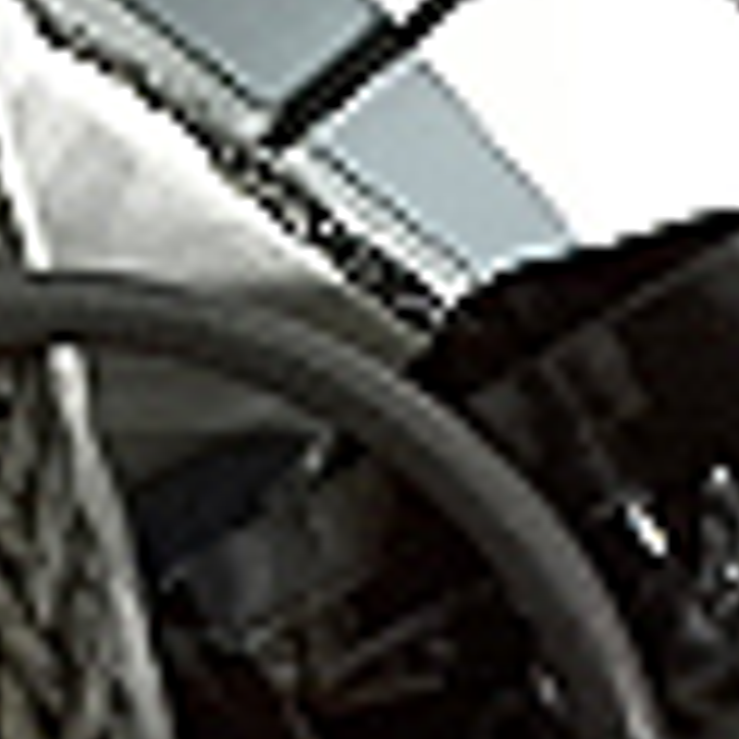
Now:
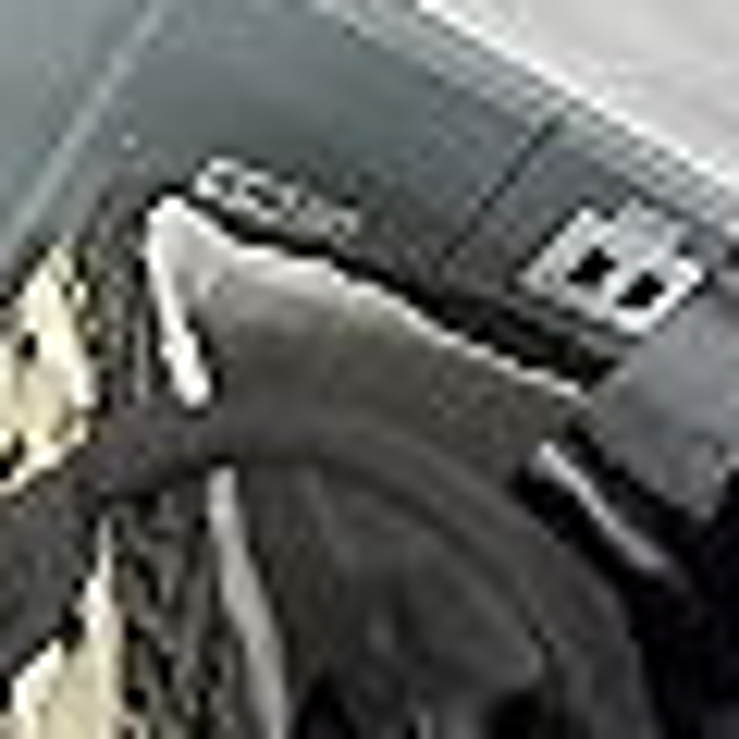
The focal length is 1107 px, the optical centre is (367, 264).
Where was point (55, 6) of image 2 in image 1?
out of view
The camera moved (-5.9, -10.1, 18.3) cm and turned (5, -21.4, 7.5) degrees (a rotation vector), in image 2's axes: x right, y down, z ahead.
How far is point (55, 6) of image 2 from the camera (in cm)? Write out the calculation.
Match in image 1: out of view, so can't triangulate
Depth by eye ≈ 25.8 cm
